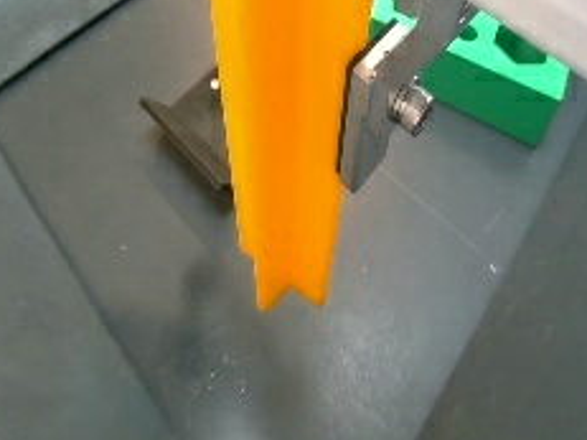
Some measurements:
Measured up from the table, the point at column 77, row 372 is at 3.7 cm.
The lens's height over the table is 30.6 cm.
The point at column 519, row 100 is 3.4 cm above the table.
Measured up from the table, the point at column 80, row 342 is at 2.8 cm.
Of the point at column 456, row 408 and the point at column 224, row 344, the point at column 456, row 408 is higher.
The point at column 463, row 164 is 0.0 cm above the table.
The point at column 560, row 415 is 6.6 cm above the table.
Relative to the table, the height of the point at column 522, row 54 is 2.3 cm.
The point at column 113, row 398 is 2.8 cm above the table.
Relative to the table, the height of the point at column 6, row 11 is 3.9 cm.
